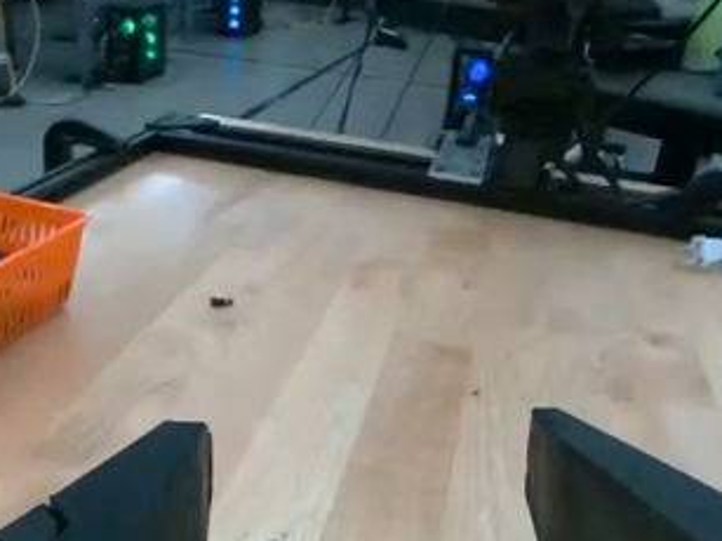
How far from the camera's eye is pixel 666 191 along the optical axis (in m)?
0.746

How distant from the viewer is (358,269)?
0.559 metres

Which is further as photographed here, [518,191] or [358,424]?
[518,191]

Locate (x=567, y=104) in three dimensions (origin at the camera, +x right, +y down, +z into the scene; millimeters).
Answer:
(179, -145, 690)

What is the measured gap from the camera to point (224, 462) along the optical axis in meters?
0.345

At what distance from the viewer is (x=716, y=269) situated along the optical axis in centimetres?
64.4

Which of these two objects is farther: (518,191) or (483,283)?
(518,191)

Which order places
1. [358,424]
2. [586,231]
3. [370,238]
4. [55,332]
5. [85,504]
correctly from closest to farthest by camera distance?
[85,504] → [358,424] → [55,332] → [370,238] → [586,231]

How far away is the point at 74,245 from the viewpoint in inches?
17.09

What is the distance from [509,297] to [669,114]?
60.5 centimetres

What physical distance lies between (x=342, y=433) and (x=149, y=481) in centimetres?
30.4

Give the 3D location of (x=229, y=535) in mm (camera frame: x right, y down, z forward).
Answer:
(-54, 108, 304)

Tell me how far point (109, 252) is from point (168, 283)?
0.208ft

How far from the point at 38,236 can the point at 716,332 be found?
1.471 ft

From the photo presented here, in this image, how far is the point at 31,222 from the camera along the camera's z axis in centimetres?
44.6

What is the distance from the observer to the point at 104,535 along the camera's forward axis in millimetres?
65

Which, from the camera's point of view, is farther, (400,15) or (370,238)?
(400,15)

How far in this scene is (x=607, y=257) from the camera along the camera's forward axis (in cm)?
64.5

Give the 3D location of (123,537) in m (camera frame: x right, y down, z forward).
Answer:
(-0.021, 0.024, 0.065)

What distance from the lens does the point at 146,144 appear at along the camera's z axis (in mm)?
747

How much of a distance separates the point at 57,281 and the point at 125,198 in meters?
0.216

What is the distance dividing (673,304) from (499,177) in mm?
212

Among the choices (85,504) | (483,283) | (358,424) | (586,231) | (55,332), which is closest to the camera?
(85,504)
